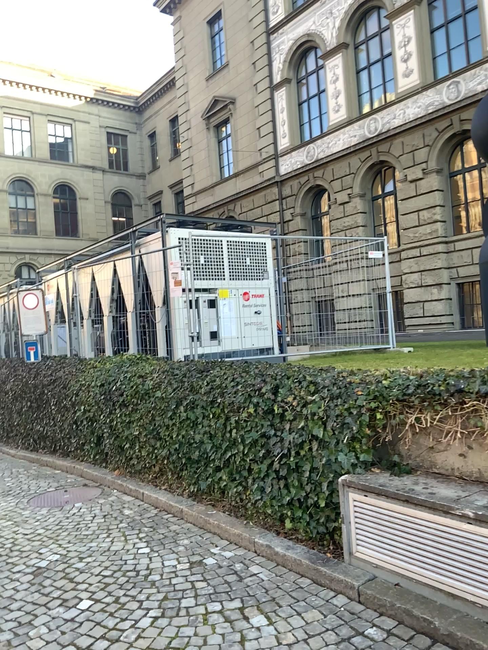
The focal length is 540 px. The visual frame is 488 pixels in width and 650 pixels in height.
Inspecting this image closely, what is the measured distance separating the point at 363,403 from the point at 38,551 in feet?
8.61

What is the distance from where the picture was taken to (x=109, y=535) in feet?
13.7

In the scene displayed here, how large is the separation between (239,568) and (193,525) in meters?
0.84

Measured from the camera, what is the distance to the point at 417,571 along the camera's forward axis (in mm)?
2918

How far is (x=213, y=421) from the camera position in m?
4.70

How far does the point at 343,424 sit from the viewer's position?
355cm

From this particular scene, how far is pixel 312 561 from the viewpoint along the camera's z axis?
339 centimetres

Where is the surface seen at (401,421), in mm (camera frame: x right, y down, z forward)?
(991, 648, 3369)

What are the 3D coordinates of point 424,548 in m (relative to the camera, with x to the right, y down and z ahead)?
(0.96, 1.23, 2.87)

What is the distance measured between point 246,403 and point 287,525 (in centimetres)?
101

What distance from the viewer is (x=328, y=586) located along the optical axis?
3.13m

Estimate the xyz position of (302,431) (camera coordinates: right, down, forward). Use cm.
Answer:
(42, 81, 382)

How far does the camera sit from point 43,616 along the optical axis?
3107 millimetres

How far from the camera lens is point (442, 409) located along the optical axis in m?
3.14

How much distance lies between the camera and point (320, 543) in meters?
3.56
